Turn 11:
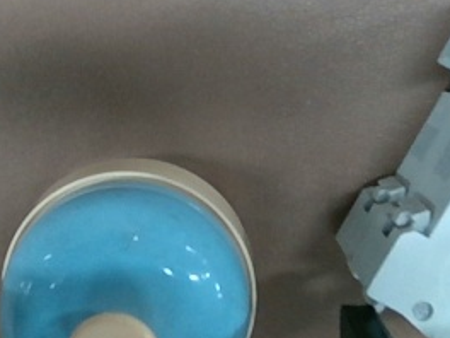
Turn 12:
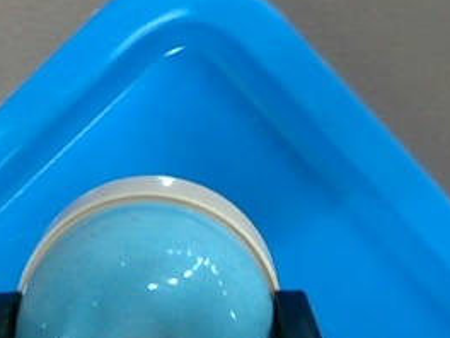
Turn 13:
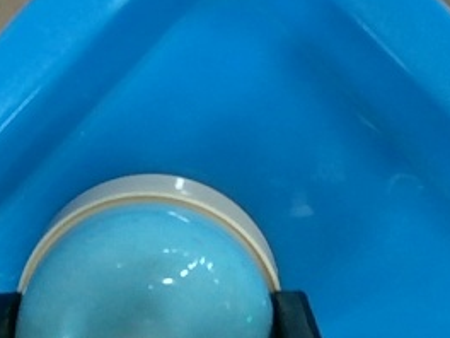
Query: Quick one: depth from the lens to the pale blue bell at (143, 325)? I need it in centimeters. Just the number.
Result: 13.4
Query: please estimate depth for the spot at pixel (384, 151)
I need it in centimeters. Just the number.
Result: 16.3
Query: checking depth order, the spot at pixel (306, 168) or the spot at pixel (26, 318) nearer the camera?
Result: spot at pixel (26, 318)
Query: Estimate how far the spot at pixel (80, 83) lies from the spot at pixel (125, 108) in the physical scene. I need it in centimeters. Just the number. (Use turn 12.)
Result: 3.4
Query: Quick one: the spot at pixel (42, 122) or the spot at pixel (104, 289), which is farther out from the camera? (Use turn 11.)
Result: spot at pixel (42, 122)
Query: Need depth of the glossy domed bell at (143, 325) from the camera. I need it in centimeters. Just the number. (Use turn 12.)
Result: 13.1
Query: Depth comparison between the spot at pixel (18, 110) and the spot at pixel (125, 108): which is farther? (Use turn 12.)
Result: spot at pixel (125, 108)
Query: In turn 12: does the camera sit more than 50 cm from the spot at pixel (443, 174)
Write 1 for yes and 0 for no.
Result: 0
